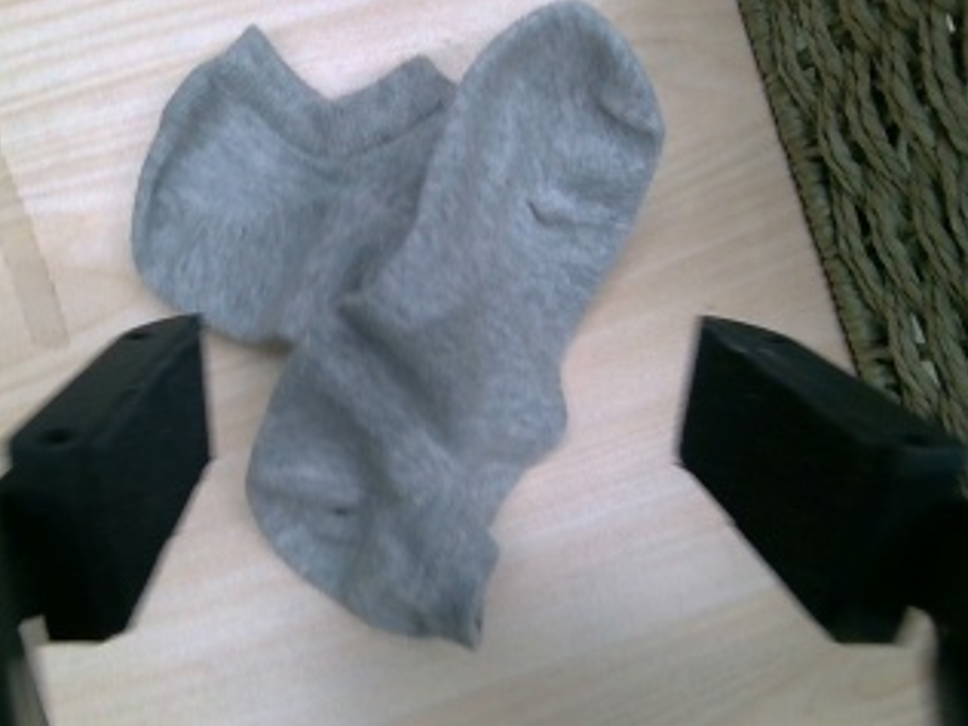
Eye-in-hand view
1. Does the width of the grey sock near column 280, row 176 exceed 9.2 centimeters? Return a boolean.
false
